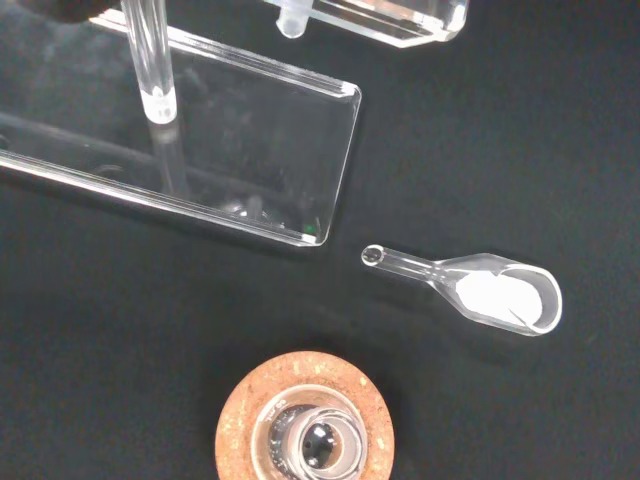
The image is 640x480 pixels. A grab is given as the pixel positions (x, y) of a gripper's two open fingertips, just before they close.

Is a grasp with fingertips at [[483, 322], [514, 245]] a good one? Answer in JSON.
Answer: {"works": true}

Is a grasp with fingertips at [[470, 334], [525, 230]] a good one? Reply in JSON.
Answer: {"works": true}

